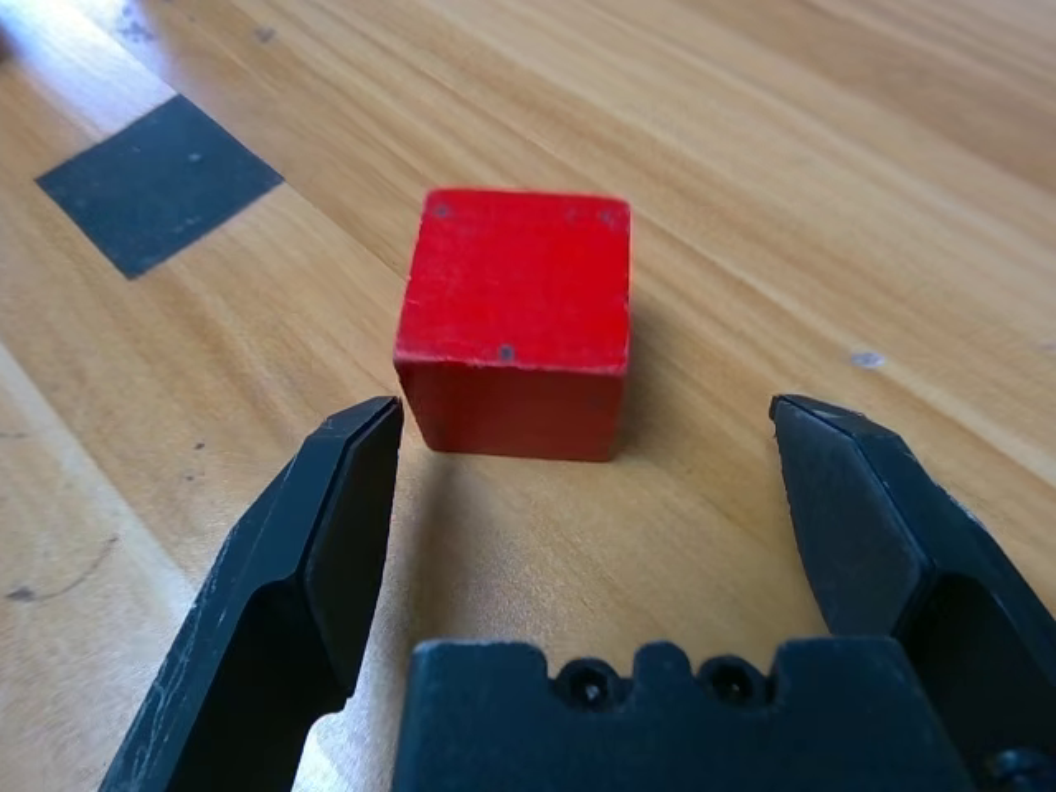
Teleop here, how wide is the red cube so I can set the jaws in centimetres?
The red cube: about 3.9cm.
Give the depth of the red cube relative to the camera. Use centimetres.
It's about 11.2cm away.
